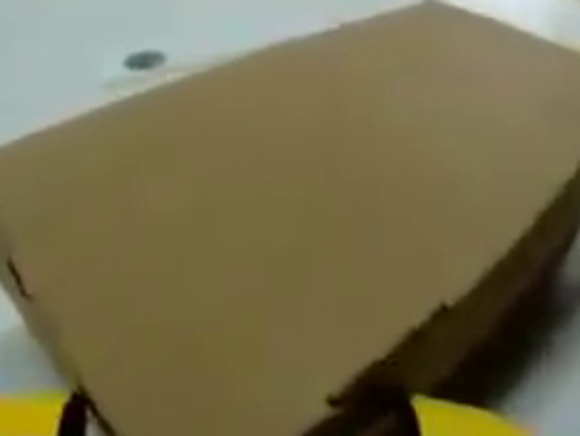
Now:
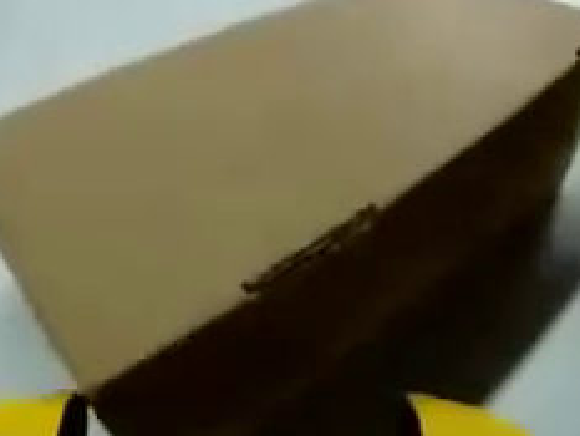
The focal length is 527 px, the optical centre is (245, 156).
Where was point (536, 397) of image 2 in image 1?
out of view
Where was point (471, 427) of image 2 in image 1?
on the gripper
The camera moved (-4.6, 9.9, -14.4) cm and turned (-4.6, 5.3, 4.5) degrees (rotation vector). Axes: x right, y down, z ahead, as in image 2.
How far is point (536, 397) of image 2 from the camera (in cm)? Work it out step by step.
Match in image 1: out of view, so can't triangulate
Estimated depth: about 19.2 cm
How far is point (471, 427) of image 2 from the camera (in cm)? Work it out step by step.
Match in image 1: it moves with the camera, so can't triangulate
Estimated depth: about 9.0 cm
